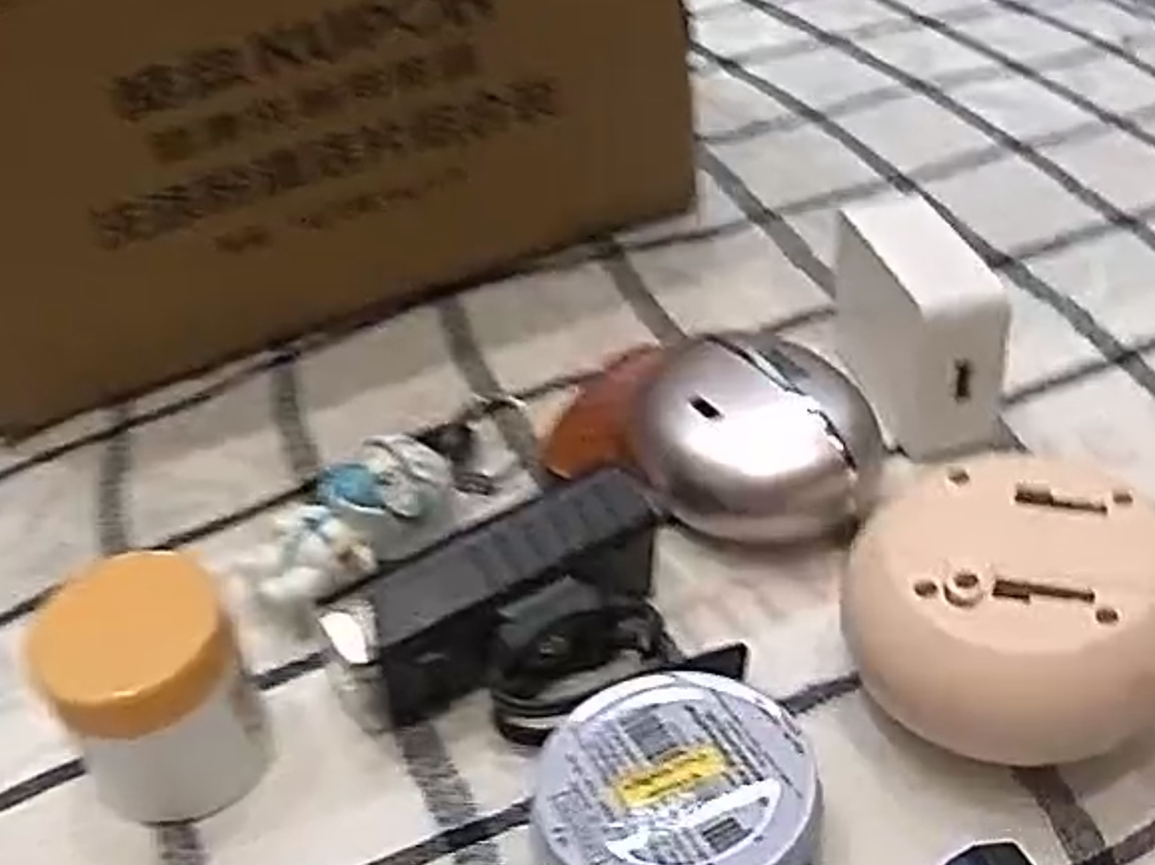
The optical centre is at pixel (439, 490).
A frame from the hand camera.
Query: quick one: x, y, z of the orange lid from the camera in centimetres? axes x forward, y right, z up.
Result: (21.9, -5.5, -2.5)
